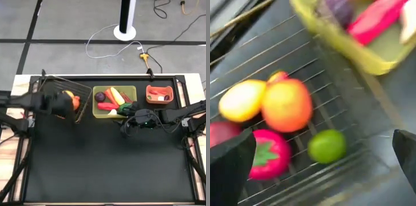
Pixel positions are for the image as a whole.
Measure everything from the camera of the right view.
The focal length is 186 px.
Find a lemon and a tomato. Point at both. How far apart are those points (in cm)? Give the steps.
Lemon: at (241, 100), depth ≈ 26.7 cm
Tomato: at (269, 160), depth ≈ 23.8 cm
Offset in the image plane ≈ 9.1 cm
Depth offset = 26.7 - 23.8 = 2.9 cm
Total distance = sqrt(offset in the image plane^2 + depth offset^2) = sqrt(9.1^2 + 2.9^2) = 9.6 cm
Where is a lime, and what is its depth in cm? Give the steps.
Pixel: (328, 147)
Edge pixels: (308, 153), (345, 139)
Span in the image = sqrt((345 - 308)^2 + (153 - 139)^2) = 40 px
True span ≈ 5.4 cm
Distance from the camera = focal length * true span / span in the image = 186 * 5.4 / 40 = 25.1 cm
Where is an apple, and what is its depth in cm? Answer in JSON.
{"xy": [215, 136], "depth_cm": 25.0}
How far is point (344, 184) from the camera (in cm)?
27.1
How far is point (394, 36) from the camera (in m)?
0.301
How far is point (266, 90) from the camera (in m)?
0.264
